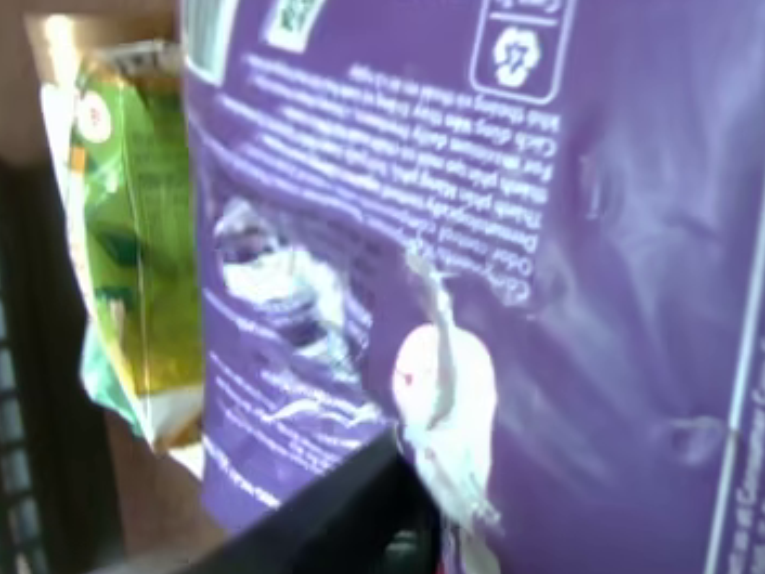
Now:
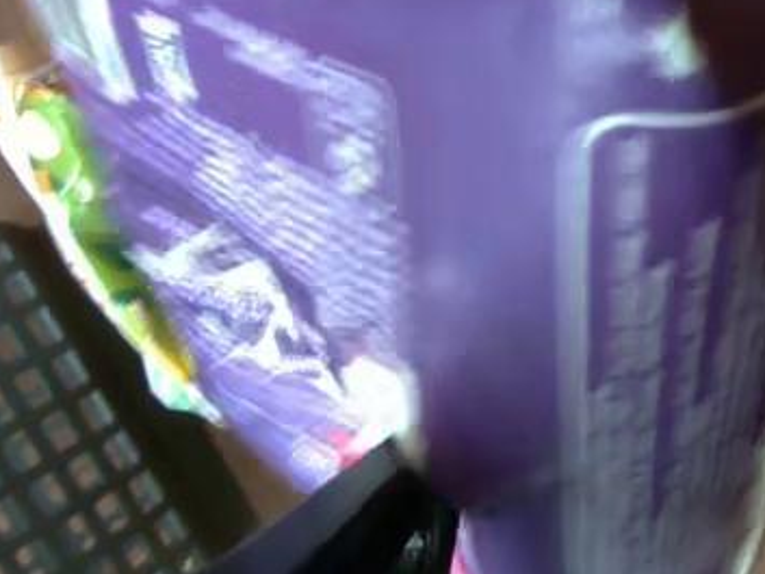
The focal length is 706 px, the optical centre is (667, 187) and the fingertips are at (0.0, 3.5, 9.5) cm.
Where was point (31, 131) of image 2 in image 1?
[87, 112]
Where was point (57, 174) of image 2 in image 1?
[95, 157]
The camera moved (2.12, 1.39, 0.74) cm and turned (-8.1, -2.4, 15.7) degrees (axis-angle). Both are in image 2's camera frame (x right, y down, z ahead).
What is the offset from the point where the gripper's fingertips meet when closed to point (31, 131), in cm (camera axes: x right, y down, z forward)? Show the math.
Same point in image 1: (87, 112)
Lens distortion: small
Corrected for the turn = (87, 112) rotated by (8.1, 2.4, -15.7) degrees = (118, 168)
Shift in x = 118 - 31 = 87 px
Pixels from centre = 118 - 667 = -549 px
Depth = (focal length * move right - pixels from centre * move ahead) / shift = (706 * 2.12 - (-549) * 0.74) / 87 = (1496.72 - (-406.26)) / 87 = 1902.98 / 87 = 21.9 cm
Right of the camera ≈ -20.0 cm
Down from the camera ≈ -1.8 cm
From the fingertips = (right, down, depth) - fingertips = (-20.0, -1.8, 21.9) - (0.0, 3.5, 9.5) = (-20.0, -5.3, 12.4) cm
Between the fingers? no
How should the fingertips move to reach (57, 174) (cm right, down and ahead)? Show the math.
Same point in image 1: (95, 157)
Lens distortion: small
Corrected for the turn = (95, 157) rotated by (8.1, 2.4, -15.7) degrees = (141, 208)
Shift in x = 141 - 57 = 84 px
Pixels from centre = 141 - 667 = -526 px
Depth = (focal length * move right - pixels from centre * move ahead) / shift = (706 * 2.12 - (-526) * 0.74) / 84 = (1496.72 - (-389.24)) / 84 = 1885.96 / 84 = 22.5 cm
Right of the camera ≈ -19.7 cm
Down from the camera ≈ -0.4 cm
From the fingertips = (right, down, depth) - fingertips = (-19.7, -0.4, 22.5) - (0.0, 3.5, 9.5) = (-19.7, -3.9, 13.0) cm
Between the fingers? no
